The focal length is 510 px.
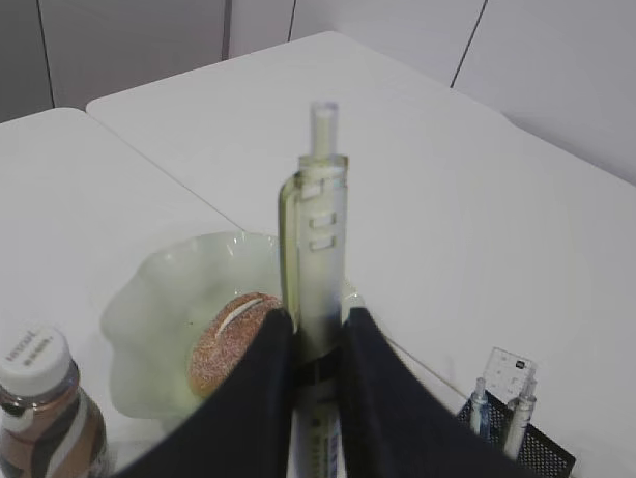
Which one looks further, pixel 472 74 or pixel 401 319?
pixel 472 74

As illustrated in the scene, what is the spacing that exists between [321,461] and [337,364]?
2.4cm

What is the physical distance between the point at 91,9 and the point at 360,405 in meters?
1.21

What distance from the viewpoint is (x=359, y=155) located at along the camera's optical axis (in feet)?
2.46

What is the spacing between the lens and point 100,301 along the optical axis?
1.570 feet

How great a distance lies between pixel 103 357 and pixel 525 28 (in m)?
0.82

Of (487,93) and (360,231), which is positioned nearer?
(360,231)

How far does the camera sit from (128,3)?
1.10m

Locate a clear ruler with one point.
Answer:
(506, 374)

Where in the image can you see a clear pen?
[319,237]

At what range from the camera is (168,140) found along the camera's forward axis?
685 millimetres

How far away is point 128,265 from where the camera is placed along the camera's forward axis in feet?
1.69

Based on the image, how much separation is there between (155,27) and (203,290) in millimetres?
914

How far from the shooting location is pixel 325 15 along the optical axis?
1.09 meters

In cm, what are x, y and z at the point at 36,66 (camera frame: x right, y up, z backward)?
(-60.6, 37.1, -109.0)

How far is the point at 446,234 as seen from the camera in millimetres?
653

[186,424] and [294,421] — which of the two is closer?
[186,424]

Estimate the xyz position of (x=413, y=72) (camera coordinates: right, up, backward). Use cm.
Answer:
(19.4, 33.7, -101.5)

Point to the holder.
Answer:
(524, 455)

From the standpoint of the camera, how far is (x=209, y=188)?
630 mm
